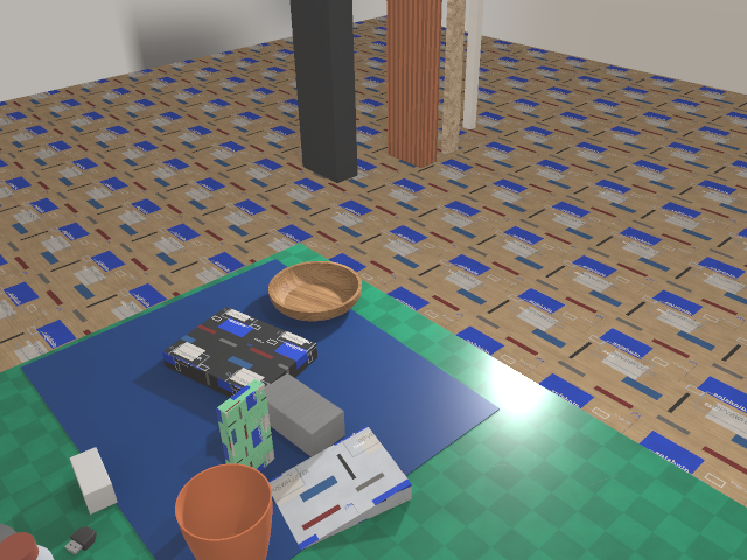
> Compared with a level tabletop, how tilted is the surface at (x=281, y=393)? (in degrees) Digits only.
0
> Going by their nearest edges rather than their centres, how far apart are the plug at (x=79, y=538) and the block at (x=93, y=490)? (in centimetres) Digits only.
2
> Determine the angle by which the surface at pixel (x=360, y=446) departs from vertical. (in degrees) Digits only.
79
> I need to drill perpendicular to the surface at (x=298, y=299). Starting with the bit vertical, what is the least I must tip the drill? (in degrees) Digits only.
0
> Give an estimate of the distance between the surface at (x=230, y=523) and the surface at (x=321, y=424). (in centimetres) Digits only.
14
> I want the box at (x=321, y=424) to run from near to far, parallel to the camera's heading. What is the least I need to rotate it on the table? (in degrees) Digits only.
46
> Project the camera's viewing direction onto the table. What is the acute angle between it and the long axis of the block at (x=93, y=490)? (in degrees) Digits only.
32
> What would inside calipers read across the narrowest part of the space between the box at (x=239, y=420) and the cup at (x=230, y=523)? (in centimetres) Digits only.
4
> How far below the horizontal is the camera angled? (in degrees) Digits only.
33
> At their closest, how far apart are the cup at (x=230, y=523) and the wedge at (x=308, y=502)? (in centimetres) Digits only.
3
